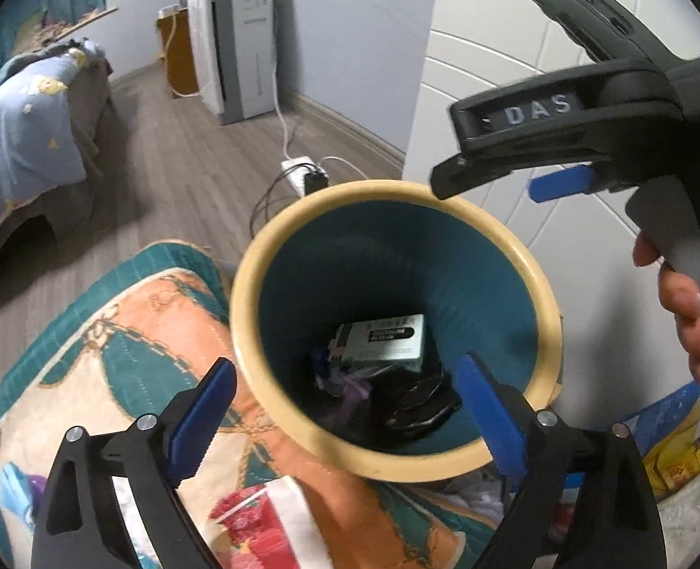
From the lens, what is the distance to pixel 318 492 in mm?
146

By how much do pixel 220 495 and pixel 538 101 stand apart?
24.7 cm

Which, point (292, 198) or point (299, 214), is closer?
point (299, 214)

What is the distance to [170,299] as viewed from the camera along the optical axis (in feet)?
0.703

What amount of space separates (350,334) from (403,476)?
0.913ft

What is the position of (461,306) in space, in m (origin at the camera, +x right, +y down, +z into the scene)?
(0.135, 0.027, 0.339)

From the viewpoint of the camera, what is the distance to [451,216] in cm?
27.9

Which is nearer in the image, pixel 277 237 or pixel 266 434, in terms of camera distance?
pixel 266 434

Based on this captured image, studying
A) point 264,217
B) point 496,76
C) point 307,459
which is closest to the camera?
point 307,459

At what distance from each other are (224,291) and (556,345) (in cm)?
31.4

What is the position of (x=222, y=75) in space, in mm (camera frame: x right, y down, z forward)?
(-433, -707, 751)

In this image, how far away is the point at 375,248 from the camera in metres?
0.327

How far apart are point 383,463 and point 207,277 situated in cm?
23.9

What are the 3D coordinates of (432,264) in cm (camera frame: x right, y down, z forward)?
(9.7, -2.4, 33.8)

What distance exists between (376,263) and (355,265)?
0.028m

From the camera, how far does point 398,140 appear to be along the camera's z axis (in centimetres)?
66.6

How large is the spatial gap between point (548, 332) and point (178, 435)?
243 millimetres

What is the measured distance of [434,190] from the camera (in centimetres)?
14.4

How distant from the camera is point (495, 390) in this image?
85mm

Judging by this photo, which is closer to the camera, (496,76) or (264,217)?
(496,76)

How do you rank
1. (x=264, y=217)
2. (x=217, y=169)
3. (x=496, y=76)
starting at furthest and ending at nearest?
(x=217, y=169)
(x=264, y=217)
(x=496, y=76)

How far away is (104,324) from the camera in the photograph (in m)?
0.188

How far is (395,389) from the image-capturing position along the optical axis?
36.5 cm
